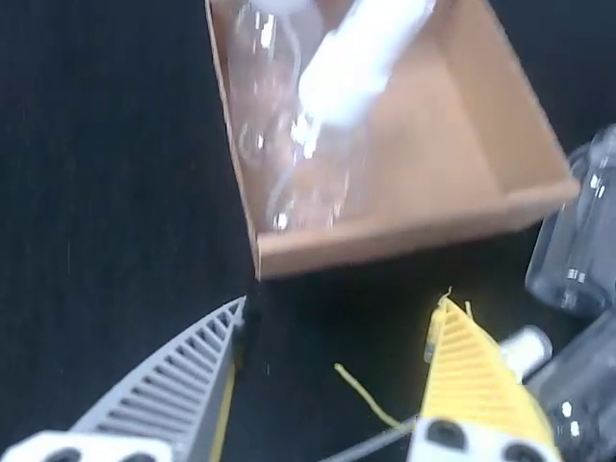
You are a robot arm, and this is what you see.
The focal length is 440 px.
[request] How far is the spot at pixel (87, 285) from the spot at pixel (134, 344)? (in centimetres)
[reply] About 3.9 centimetres apart.
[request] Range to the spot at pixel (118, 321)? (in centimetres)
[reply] Around 21.7 centimetres.
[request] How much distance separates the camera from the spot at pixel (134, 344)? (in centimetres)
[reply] Somewhere near 21.4 centimetres.
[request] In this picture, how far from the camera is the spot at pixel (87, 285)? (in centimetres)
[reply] Close to 22.2 centimetres.
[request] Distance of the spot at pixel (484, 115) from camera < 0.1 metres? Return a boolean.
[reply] False
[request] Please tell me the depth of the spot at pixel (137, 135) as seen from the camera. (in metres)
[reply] It's 0.252 metres away.
